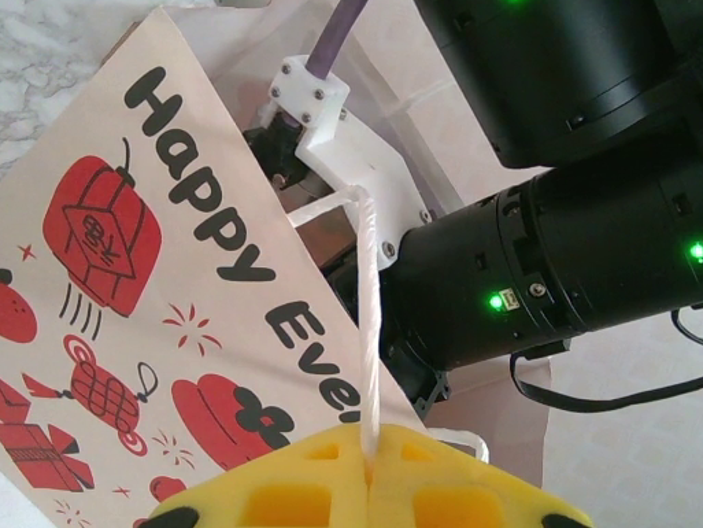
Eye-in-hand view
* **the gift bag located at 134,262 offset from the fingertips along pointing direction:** 9.1 cm
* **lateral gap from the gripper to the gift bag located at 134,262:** 8.0 cm to the left
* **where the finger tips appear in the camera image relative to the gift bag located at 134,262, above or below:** below
